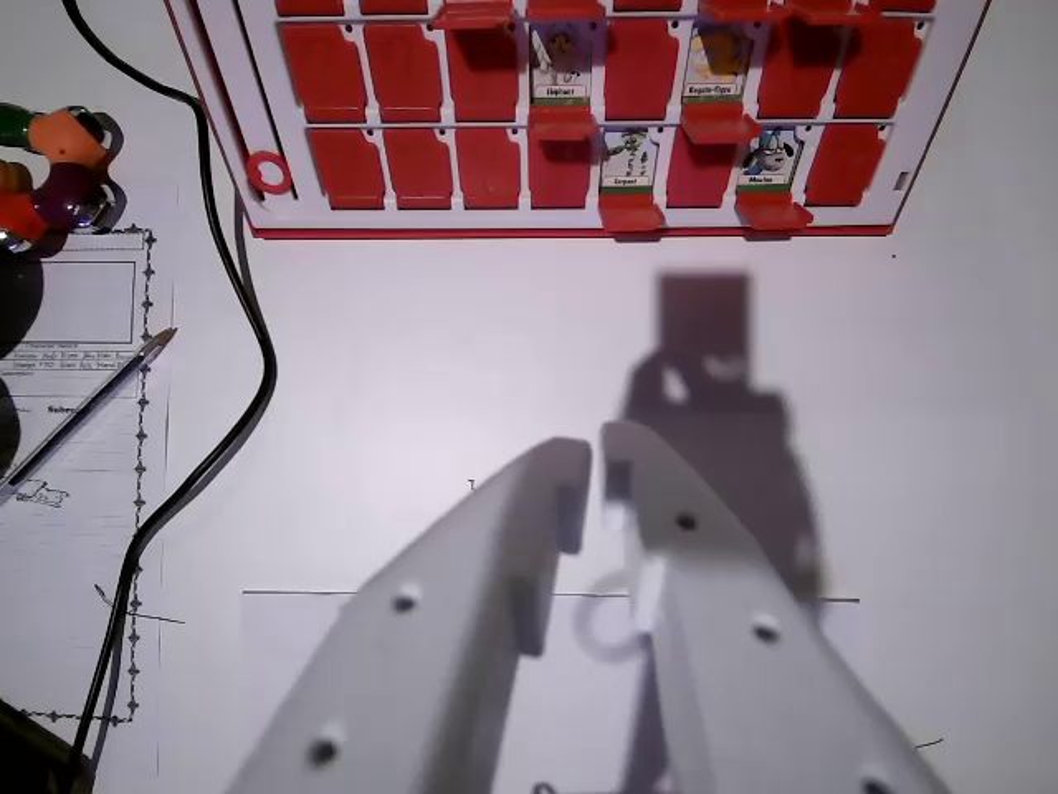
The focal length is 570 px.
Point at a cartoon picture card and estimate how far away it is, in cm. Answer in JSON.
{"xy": [559, 58], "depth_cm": 22.8}
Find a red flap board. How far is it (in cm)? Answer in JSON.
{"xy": [321, 57], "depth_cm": 22.4}
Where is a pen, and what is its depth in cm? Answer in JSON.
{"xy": [93, 404], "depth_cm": 28.3}
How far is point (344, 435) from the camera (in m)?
0.280
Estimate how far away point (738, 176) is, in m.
0.263
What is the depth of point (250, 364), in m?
0.282
